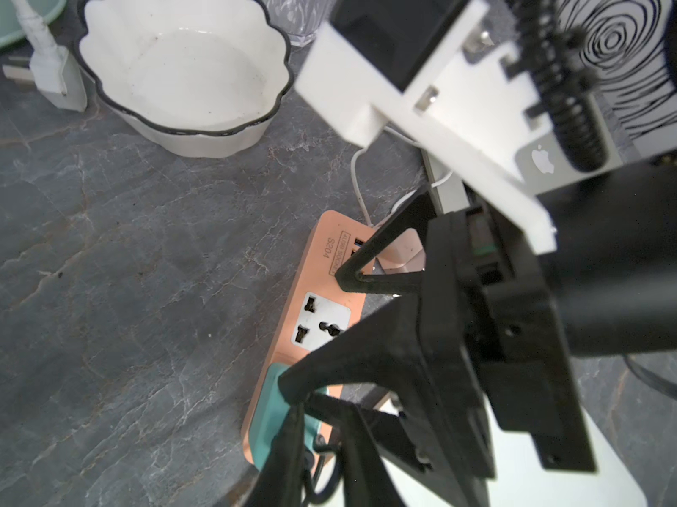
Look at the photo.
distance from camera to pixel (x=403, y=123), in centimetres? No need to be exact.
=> Somewhere near 9cm.
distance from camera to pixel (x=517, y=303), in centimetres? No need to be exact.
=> Somewhere near 7cm.
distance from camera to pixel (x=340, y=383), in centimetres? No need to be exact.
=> Somewhere near 9cm.
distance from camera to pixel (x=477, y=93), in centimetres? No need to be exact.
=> Somewhere near 9cm.
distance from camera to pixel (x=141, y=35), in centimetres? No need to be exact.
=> Somewhere near 22cm.
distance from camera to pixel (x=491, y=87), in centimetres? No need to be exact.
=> Somewhere near 9cm.
